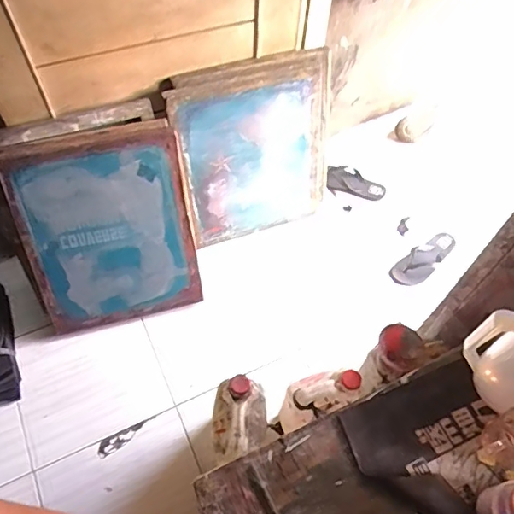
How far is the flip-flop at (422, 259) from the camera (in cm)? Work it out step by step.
Opposite edges: (396, 283), (451, 235)
Real size ≈ 24.4 cm
Size in pixels = √((451 − 396)² + (283 − 235)²) = 73 px
Focal length ≈ 490 px
Distance = focal length × real size / size in pixels = 490 × 24.4 / 73 = 163.8 cm
